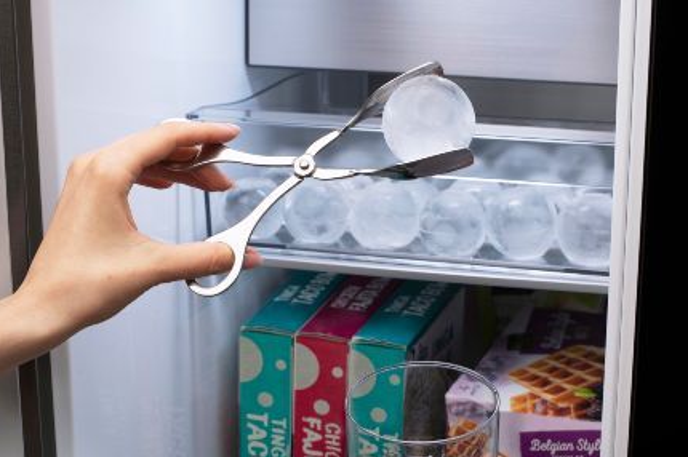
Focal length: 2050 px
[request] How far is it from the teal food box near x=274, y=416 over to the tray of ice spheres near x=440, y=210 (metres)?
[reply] About 0.20 m.
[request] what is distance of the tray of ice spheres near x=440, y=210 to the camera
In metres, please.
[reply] About 1.35 m.
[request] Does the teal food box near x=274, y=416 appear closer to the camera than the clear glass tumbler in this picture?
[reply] No.
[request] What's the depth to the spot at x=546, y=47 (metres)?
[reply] About 1.33 m.
